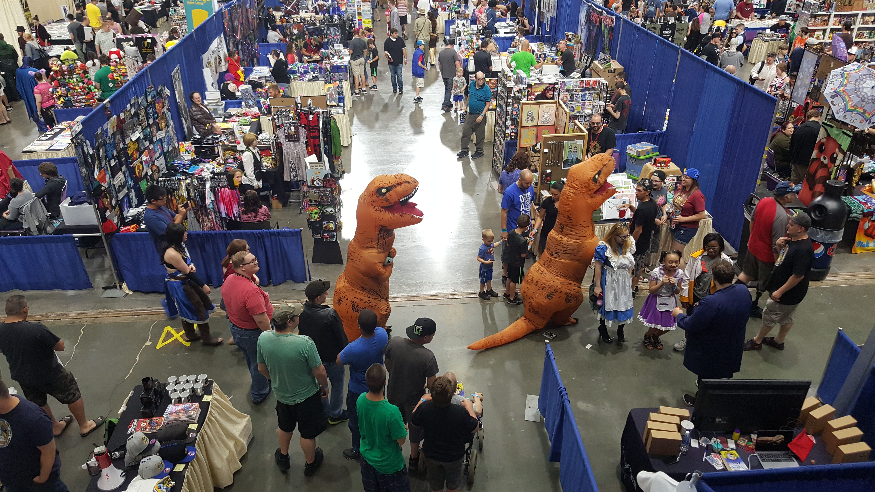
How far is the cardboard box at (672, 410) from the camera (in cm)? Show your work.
Edges: (659, 409), (689, 414)
Physical size ~ 24.3 cm
Apparent size = sqrt((689 - 659)**2 + (414 - 409)**2) = 30 px
Focal length ~ 570 px
Distance = focal length * physical size / apparent size = 570 * 24.3 / 30 = 461.7 cm
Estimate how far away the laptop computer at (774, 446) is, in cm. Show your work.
Edges: (756, 454), (794, 454)
Physical size ~ 28.5 cm
Apparent size = 794 - 756 = 38 px
Distance = focal length * physical size / apparent size = 570 * 28.5 / 38 = 427.5 cm
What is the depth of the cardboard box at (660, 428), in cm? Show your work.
Edges: (642, 436), (677, 426)
Physical size ~ 26.5 cm
Apparent size = sqrt((677 - 642)**2 + (436 - 426)**2) = 36 px
Distance = focal length * physical size / apparent size = 570 * 26.5 / 36 = 419.6 cm
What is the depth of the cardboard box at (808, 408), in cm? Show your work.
Edges: (819, 399), (797, 423)
Physical size ~ 25.2 cm
Apparent size = sqrt((819 - 797)**2 + (423 - 399)**2) = 33 px
Distance = focal length * physical size / apparent size = 570 * 25.2 / 33 = 435.3 cm
